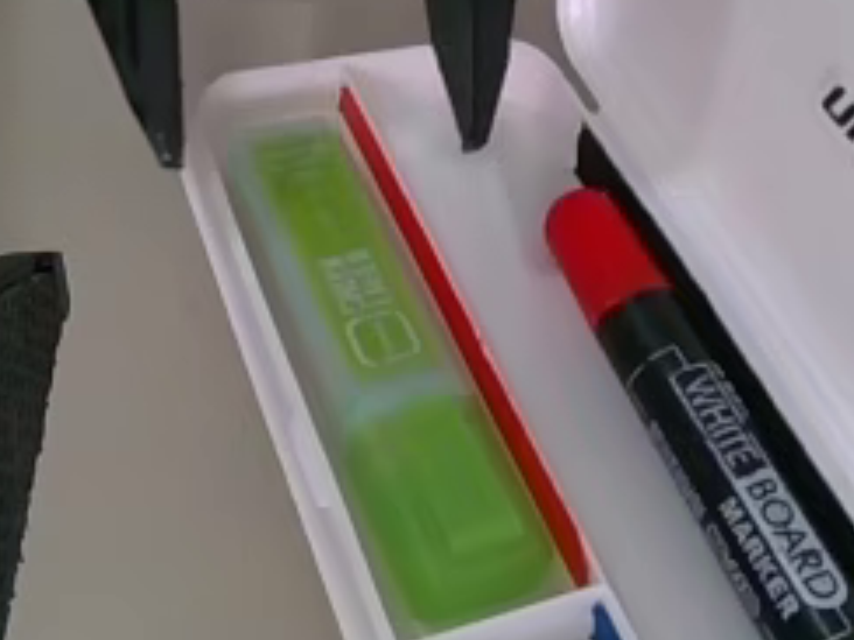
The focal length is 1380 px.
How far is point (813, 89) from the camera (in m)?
0.241
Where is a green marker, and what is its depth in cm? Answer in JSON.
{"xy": [456, 536], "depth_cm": 21.2}
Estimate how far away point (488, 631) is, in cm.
21.5
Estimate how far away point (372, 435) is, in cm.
22.4
